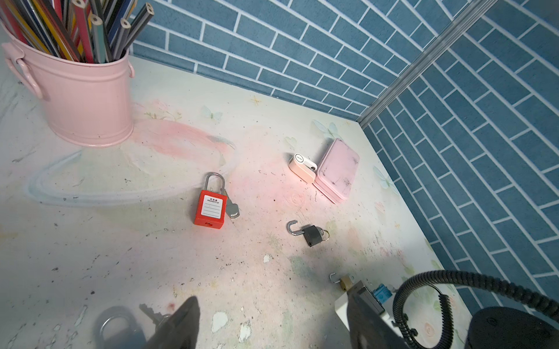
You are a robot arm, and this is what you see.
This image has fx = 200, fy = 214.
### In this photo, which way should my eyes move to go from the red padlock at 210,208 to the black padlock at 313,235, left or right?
Right.

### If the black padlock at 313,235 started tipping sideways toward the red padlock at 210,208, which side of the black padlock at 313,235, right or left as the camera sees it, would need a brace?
Left.

